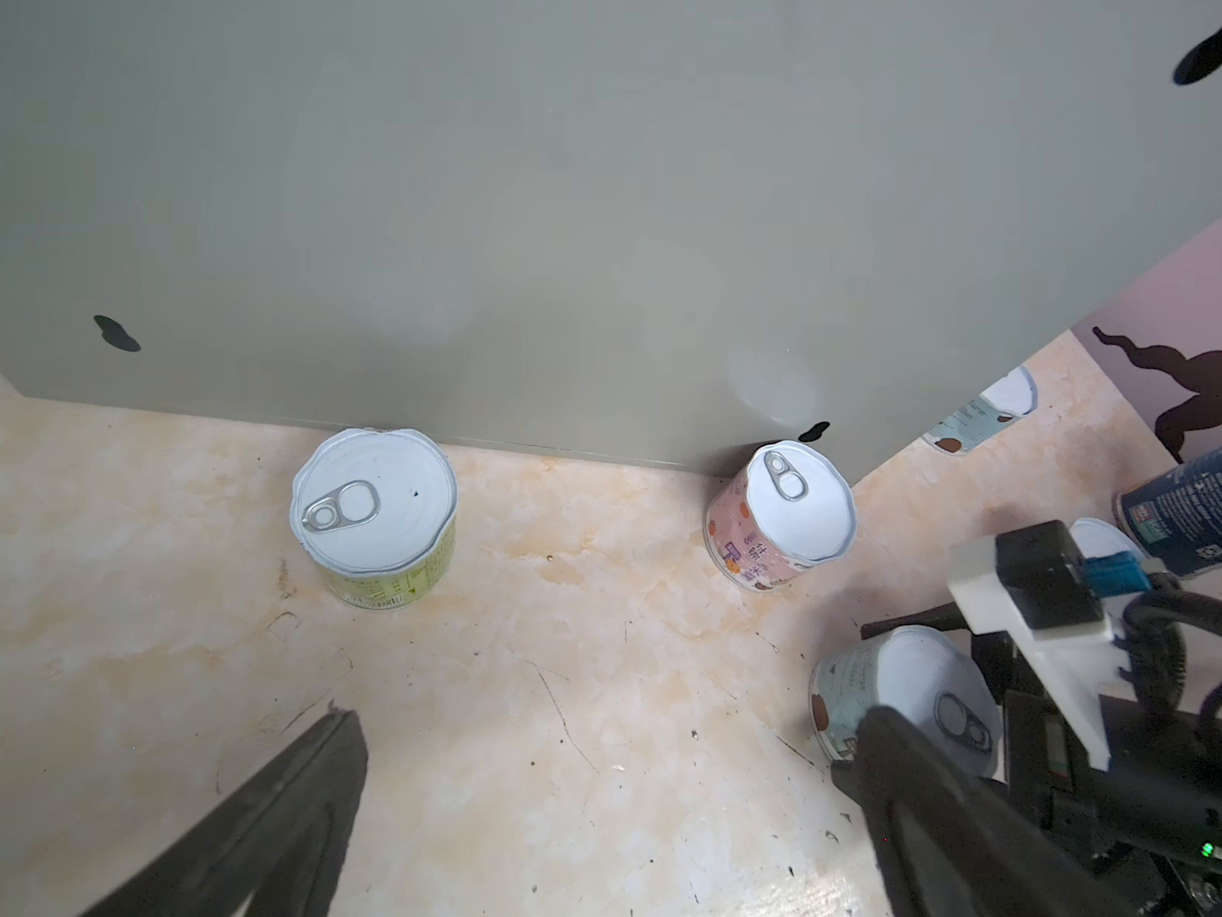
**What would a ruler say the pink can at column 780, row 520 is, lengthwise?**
9.5 centimetres

